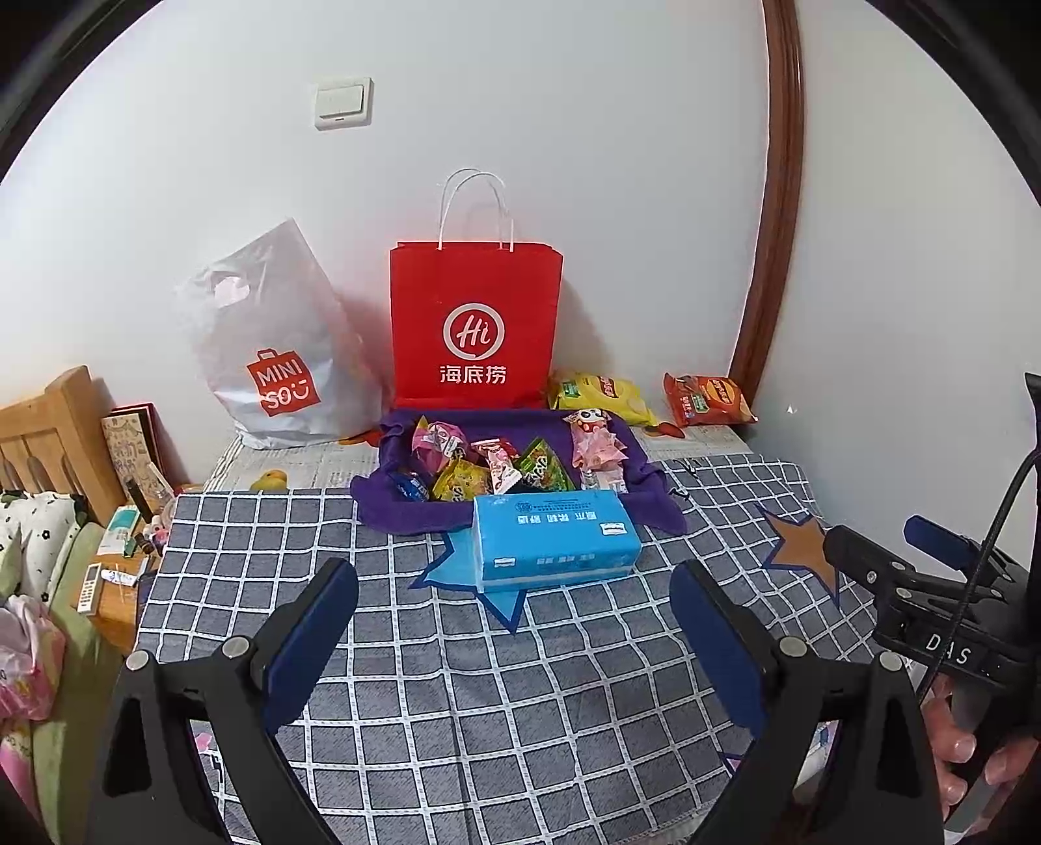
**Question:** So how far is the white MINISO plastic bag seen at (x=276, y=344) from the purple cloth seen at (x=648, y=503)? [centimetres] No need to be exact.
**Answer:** 50 centimetres

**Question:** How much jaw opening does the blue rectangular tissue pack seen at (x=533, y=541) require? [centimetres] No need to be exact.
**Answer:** 9 centimetres

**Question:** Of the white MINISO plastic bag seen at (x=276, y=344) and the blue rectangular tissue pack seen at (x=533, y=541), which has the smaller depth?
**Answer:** the blue rectangular tissue pack

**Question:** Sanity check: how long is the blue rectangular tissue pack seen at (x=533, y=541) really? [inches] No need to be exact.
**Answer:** 6 inches

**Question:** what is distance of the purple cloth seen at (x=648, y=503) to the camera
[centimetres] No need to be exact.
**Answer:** 46 centimetres

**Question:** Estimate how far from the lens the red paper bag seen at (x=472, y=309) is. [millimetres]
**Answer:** 514 millimetres

